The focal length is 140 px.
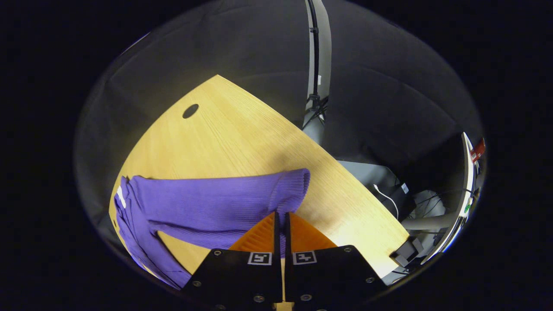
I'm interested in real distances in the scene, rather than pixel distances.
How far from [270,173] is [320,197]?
0.08m

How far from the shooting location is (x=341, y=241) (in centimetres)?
13.5

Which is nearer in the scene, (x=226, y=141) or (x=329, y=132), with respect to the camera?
(x=226, y=141)

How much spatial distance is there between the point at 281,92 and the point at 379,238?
650mm

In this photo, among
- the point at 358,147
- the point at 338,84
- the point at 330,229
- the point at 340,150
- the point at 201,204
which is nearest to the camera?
the point at 330,229

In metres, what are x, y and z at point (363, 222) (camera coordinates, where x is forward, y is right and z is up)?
(0.139, 0.113, -0.094)

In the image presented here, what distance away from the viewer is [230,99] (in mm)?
282

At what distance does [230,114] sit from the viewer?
0.850 ft

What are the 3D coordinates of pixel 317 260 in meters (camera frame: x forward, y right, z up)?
(0.054, 0.022, -0.063)

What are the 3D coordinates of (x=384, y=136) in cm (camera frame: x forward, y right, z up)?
(54.4, 55.1, 13.6)

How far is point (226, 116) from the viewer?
259 mm

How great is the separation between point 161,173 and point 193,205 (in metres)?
0.15

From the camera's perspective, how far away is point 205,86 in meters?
0.34

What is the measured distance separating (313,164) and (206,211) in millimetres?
171

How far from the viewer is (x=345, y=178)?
16.9 centimetres

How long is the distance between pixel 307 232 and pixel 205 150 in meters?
0.22

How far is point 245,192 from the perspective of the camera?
17.2cm

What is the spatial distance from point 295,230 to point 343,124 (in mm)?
717

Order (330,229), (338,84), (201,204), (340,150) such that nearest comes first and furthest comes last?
(330,229) → (201,204) → (338,84) → (340,150)

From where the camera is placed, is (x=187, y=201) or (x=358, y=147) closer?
(x=187, y=201)

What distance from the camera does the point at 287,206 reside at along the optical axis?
14.1 centimetres

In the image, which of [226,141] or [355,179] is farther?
[226,141]

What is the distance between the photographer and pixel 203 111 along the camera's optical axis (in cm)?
28.4
